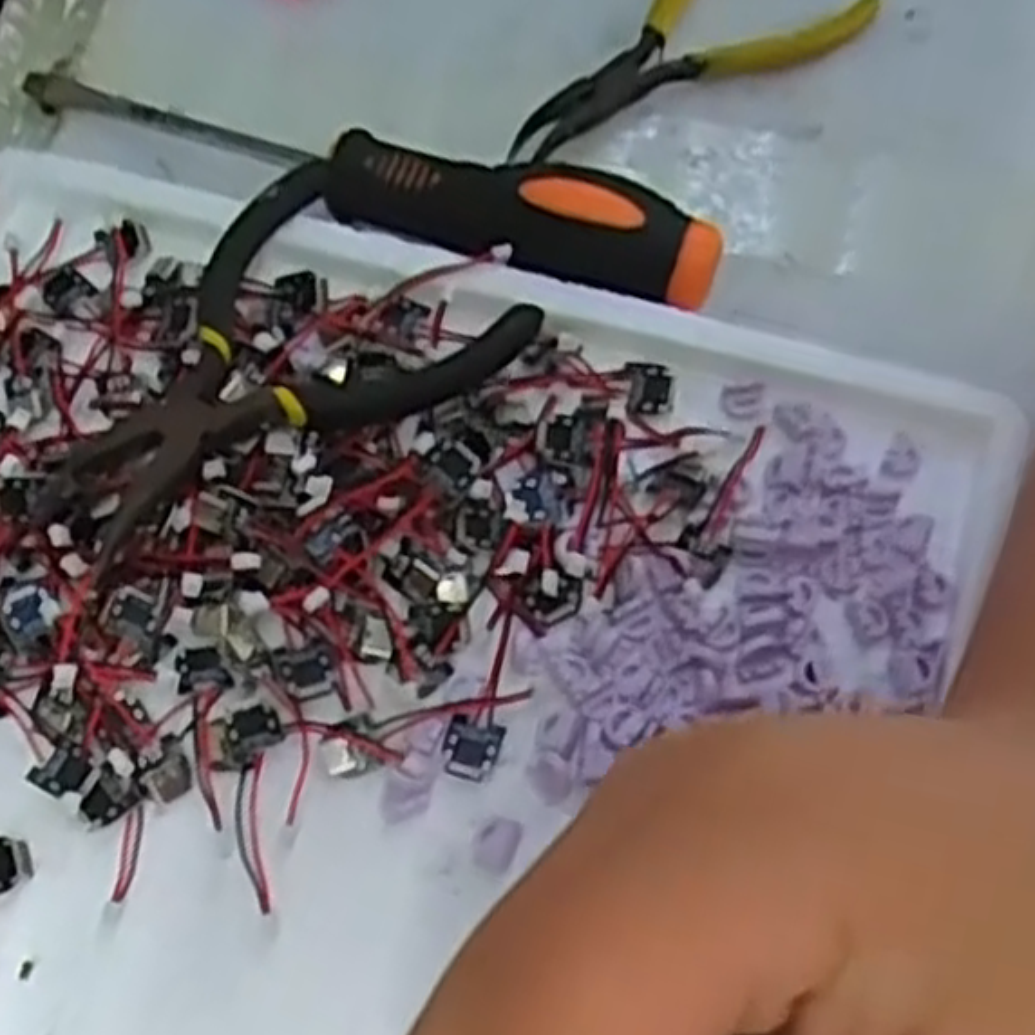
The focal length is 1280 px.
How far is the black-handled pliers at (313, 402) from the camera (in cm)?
30.2
